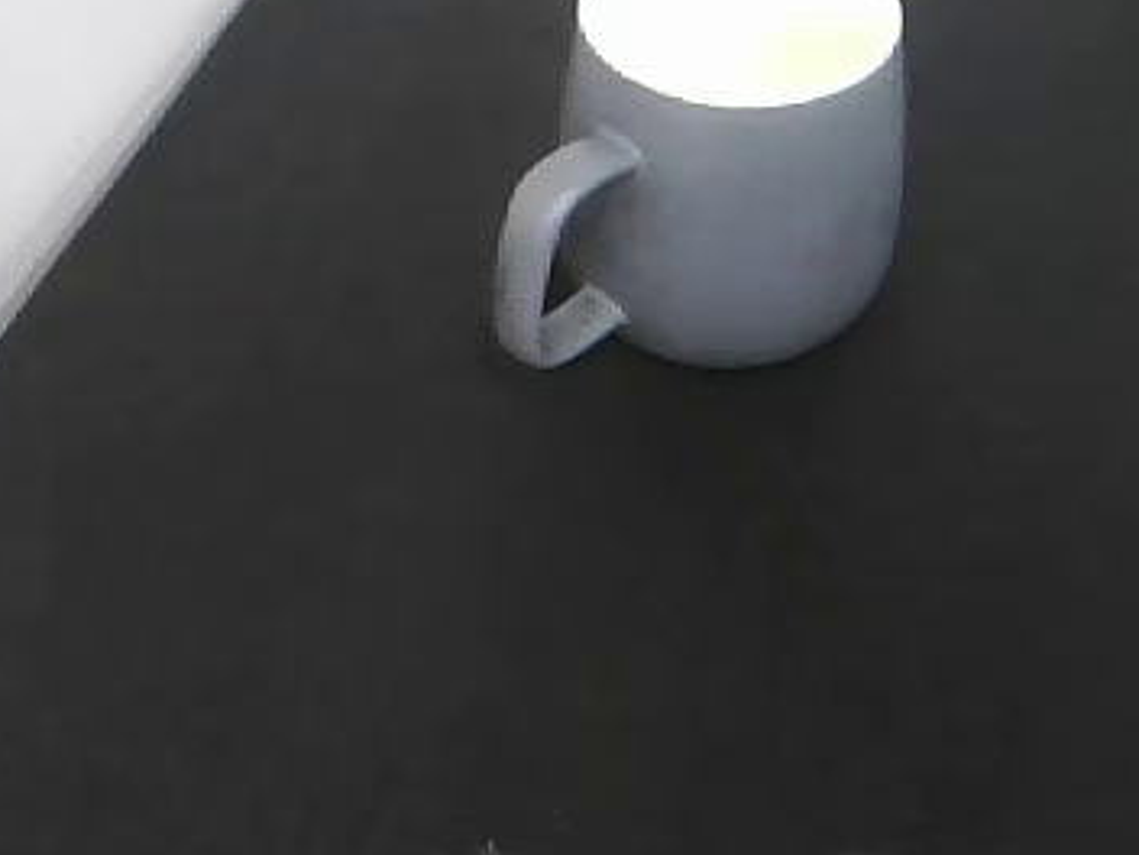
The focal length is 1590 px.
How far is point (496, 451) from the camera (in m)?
0.377
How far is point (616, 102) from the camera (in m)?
0.363
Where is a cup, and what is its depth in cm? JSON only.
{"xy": [719, 189], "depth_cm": 36.4}
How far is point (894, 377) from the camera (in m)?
0.396
